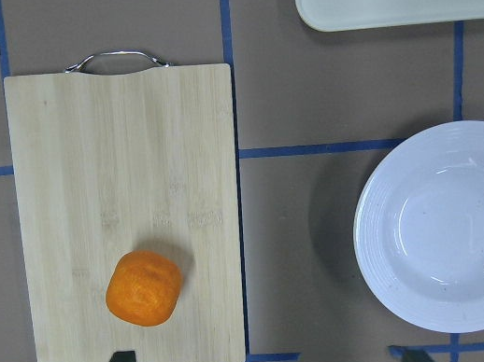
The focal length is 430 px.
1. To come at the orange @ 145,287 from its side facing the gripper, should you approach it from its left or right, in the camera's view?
Right.
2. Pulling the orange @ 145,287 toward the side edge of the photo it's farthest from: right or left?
Right.
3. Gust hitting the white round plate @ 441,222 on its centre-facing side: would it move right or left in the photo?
Right.
